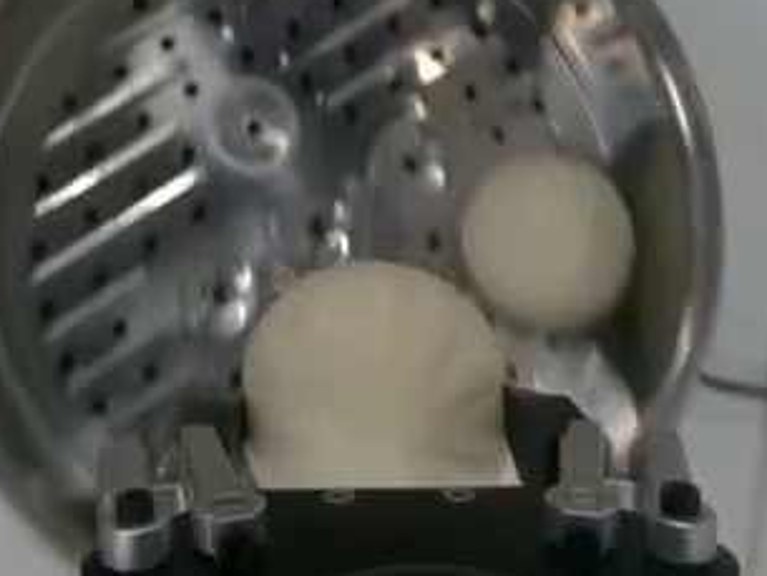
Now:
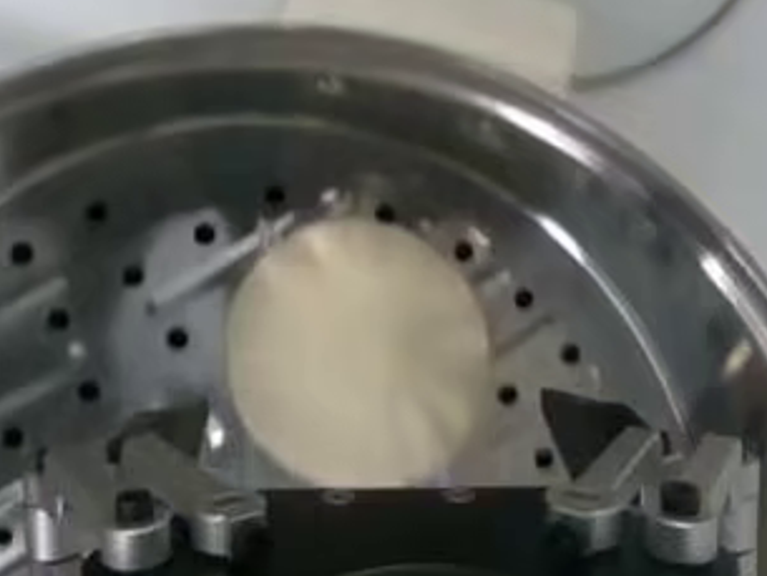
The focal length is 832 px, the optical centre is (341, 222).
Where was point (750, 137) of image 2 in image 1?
out of view
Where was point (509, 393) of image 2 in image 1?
[472, 93]
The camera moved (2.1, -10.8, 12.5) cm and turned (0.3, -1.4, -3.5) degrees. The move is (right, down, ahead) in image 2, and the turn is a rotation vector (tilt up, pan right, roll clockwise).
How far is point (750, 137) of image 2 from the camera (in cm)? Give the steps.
In image 1: out of view, so can't triangulate
Depth by eye ~ 43.7 cm
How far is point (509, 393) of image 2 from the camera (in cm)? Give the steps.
In image 1: (472, 93)
Lens distortion: small
Corrected for the turn = (472, 93) rotated by (-0.3, 1.4, 3.5) degrees = (500, 106)
Shift in y = 106 - 393 = -287 px
Pixels from centre = 106 - 222 = -116 px
Depth = (focal length * move down - pixels from centre * move ahead) / shift = (832 * (-10.8) - (-116) * 12.5) / (-287) = (-8985.6 - (-1450)) / (-287) = -7535.6 / (-287) = 26.3 cm
